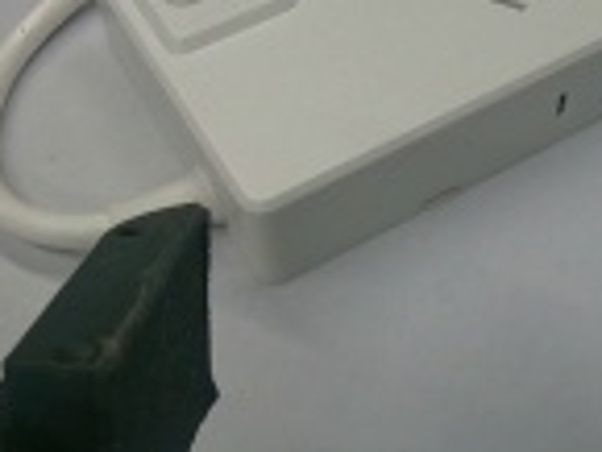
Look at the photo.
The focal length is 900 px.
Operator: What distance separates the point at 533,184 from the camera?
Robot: 18.7 cm.
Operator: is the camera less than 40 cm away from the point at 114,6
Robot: Yes.
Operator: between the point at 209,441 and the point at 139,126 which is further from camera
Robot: The point at 139,126.
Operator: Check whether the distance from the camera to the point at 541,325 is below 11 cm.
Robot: No.
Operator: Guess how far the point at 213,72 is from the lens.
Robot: 18.0 cm.
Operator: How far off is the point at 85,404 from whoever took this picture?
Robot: 7.2 cm.
